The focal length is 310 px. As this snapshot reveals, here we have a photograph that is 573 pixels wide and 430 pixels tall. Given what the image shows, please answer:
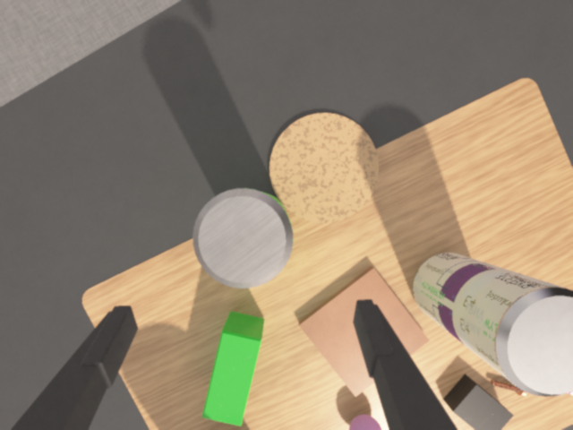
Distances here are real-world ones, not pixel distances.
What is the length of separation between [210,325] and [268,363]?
2.63 inches

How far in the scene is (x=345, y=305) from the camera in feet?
0.948

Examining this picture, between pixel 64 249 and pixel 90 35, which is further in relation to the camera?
pixel 90 35

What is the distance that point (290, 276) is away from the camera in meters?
0.296

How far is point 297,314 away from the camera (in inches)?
11.73

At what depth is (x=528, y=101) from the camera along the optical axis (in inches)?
11.45

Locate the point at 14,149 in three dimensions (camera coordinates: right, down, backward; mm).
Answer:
(-251, -61, -285)

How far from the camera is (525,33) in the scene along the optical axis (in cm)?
28.8

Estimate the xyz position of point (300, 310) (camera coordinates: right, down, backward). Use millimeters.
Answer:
(13, 92, -298)

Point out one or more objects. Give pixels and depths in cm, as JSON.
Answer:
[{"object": "block", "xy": [234, 368], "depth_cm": 25.2}, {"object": "can", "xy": [243, 237], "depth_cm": 15.9}, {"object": "tile", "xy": [340, 331], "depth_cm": 29.0}, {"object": "bolt", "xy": [508, 387], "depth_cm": 29.9}, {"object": "coaster", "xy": [324, 167], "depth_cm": 28.7}]

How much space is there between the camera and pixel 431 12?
286 millimetres

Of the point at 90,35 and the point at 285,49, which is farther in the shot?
the point at 90,35

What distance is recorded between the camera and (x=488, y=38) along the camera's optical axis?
0.288 metres

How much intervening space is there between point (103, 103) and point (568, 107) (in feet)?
1.430

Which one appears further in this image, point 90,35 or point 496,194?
point 90,35

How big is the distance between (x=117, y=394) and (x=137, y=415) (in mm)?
28

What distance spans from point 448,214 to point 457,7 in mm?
192

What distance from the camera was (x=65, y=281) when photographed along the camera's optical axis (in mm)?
293
